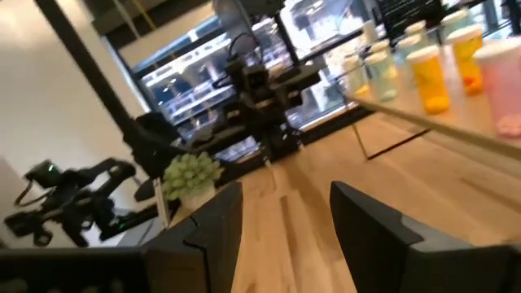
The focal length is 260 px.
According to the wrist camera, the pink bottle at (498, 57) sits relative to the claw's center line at 51 millimetres up.
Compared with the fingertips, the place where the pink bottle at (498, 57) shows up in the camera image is higher.
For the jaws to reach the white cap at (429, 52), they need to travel 137 millimetres right, 52 millimetres up and 156 millimetres forward.
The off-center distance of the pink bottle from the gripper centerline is 137 millimetres right.
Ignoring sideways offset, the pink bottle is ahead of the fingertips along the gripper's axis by 79 millimetres.
